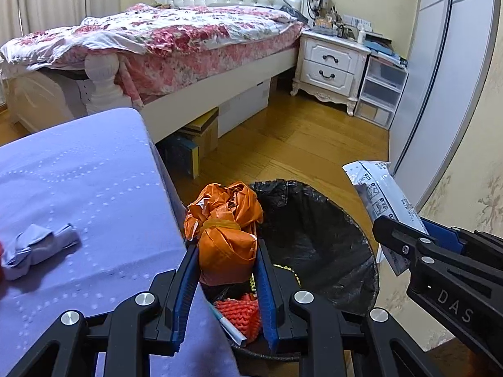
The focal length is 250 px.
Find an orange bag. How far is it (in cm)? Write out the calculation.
Location: (223, 216)
Endpoints: (186, 236), (255, 231)
Span in the image = √((255 - 186)² + (236 - 231)²) = 69 px
Physical span ≈ 3.4 cm
Distance from the camera = focal length × physical span / span in the image = 250 × 3.4 / 69 = 12.3 cm
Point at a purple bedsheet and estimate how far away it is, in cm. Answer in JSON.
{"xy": [94, 173], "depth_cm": 21.6}
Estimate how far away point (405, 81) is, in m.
1.338
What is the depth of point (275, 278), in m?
0.090
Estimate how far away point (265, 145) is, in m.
1.324
